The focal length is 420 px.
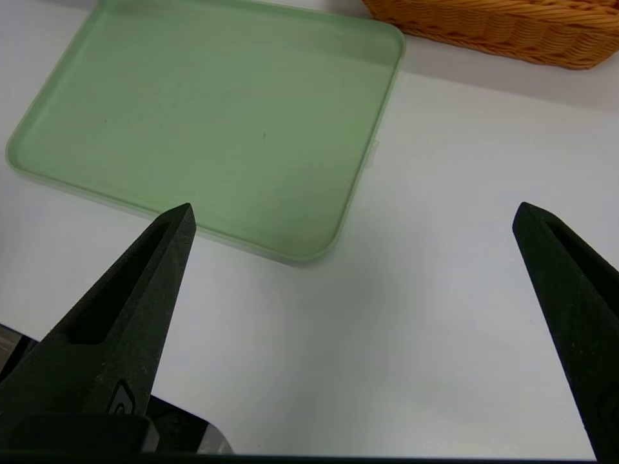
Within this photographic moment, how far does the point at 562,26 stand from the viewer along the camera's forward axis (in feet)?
1.09

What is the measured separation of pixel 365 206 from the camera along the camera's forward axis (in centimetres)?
37.6

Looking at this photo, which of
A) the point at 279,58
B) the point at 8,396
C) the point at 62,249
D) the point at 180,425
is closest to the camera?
the point at 8,396

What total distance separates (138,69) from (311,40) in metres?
0.20

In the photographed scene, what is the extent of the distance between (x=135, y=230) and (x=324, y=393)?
235 mm

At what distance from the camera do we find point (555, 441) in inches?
11.47

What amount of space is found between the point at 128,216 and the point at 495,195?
13.54 inches

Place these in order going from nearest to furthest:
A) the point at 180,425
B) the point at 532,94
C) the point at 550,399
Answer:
1. the point at 550,399
2. the point at 180,425
3. the point at 532,94

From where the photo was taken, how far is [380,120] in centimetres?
40.1

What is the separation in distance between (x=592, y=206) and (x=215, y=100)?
0.37 meters

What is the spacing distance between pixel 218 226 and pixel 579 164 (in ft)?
1.07

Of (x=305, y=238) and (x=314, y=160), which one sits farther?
(x=314, y=160)

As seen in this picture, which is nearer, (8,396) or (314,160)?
(8,396)

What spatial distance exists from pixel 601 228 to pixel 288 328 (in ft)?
0.89

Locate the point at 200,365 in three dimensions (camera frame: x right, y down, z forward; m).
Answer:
(-0.091, 0.112, 0.353)

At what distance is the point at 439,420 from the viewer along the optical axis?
30.8cm

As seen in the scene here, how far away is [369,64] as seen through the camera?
426 mm

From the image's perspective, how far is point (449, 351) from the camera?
323 mm

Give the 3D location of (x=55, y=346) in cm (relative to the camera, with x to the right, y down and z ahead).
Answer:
(-4.4, 2.0, 7.2)

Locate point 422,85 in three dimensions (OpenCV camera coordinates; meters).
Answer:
(0.112, -0.145, 0.410)

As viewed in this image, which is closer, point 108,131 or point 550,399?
point 550,399

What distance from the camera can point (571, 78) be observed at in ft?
1.27

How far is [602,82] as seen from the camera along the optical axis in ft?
1.25
